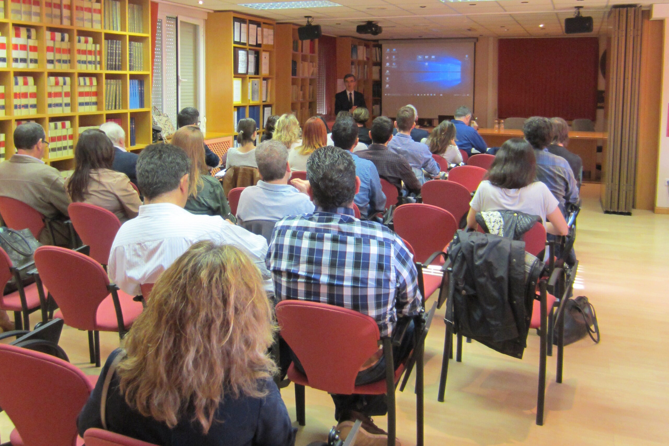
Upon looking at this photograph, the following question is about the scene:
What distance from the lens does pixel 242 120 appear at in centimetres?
519

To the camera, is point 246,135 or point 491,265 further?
point 246,135

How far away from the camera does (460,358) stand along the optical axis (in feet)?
11.1

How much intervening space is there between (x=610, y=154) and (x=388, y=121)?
4.29 m

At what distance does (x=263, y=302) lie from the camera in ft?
4.22

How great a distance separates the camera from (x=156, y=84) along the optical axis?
784 centimetres

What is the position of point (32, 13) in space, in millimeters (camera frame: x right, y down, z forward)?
(-2691, -1860, 5195)

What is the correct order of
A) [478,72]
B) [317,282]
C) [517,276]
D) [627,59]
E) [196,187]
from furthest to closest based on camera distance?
1. [478,72]
2. [627,59]
3. [196,187]
4. [517,276]
5. [317,282]

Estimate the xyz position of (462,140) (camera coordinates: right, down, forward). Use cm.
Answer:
(161, -104, 733)

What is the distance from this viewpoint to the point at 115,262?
2369 millimetres

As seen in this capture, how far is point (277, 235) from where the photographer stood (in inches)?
85.3

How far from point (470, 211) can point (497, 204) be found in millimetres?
174

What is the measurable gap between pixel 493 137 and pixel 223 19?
511 cm

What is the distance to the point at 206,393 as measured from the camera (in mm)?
1175

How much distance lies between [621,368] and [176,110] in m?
6.82

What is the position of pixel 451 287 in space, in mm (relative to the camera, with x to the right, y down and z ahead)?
(529, 290, 2648)

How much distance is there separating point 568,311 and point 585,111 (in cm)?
1023

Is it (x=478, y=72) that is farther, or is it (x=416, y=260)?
(x=478, y=72)

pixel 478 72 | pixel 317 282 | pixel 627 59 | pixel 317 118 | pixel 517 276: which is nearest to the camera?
pixel 317 282

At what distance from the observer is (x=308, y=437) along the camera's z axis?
2.59 meters

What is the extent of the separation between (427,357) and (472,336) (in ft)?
2.45

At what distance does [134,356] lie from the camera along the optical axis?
1.23 metres

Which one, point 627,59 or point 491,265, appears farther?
point 627,59
